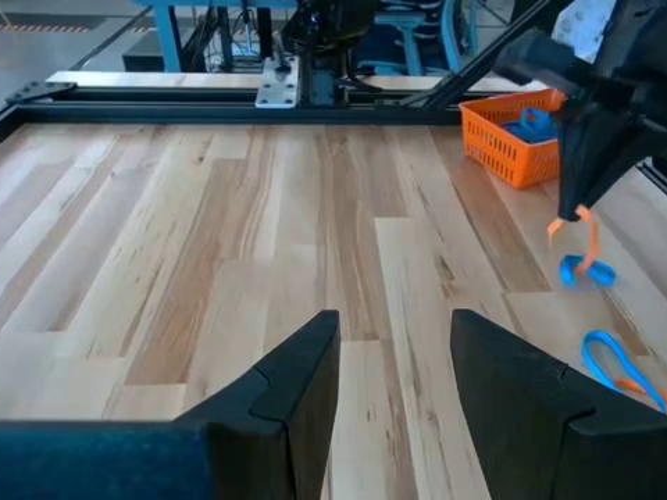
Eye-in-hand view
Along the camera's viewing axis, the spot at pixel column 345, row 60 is 0.547m out.
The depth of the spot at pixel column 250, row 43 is 2.696m.
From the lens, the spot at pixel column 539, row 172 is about 0.448m away.
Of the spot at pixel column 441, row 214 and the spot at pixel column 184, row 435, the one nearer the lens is the spot at pixel column 184, row 435.
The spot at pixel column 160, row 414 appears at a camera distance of 0.264m.
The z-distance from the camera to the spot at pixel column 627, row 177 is 0.477m.
